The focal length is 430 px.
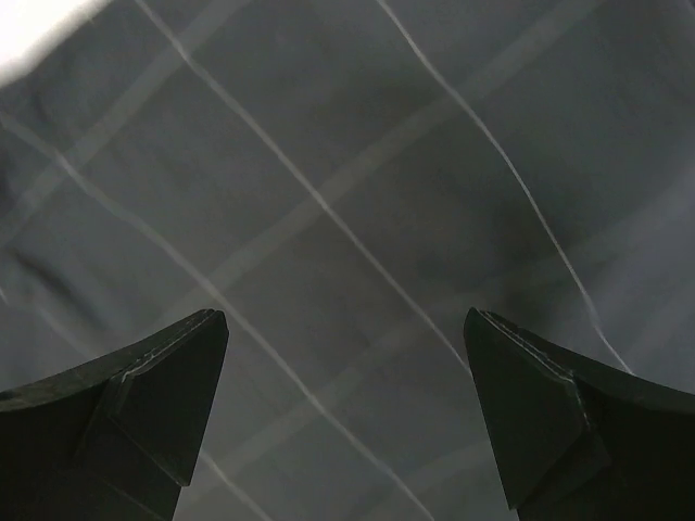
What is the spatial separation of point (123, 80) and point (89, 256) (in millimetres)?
90

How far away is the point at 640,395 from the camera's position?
72mm

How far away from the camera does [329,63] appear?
0.580ft

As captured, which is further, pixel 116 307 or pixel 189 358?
pixel 116 307

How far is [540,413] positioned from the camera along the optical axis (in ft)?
0.306

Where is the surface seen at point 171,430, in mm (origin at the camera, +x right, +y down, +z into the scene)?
(-43, 42, 105)

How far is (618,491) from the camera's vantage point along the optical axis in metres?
0.068

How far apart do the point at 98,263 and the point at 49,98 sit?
0.082m

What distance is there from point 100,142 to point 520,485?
0.723 ft

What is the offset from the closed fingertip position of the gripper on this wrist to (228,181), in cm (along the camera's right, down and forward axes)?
(-5.0, -5.4, 4.3)

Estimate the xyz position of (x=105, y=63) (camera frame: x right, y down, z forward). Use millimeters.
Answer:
(-111, -91, 197)

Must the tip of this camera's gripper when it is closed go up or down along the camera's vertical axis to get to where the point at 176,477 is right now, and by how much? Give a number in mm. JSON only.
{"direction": "down", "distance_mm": 37}

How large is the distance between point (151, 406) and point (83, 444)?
0.080 ft

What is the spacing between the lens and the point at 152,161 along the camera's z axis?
0.201m

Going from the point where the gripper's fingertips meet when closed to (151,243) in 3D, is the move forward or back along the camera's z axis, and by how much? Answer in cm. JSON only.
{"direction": "forward", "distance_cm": 6.0}

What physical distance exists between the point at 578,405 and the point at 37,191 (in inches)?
10.00

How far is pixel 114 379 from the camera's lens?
0.273 feet

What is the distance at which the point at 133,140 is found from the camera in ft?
0.661

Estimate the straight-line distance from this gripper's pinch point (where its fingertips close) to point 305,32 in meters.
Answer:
0.117

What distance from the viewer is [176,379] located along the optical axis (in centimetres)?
10.9

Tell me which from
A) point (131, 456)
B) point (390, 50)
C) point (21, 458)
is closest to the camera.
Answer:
point (21, 458)

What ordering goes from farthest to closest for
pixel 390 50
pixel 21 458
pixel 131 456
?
pixel 390 50 > pixel 131 456 > pixel 21 458

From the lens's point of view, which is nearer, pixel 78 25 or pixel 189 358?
pixel 189 358

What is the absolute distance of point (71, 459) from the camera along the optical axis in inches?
2.68

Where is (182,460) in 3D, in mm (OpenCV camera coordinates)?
(-43, 54, 113)

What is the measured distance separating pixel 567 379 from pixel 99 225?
219mm
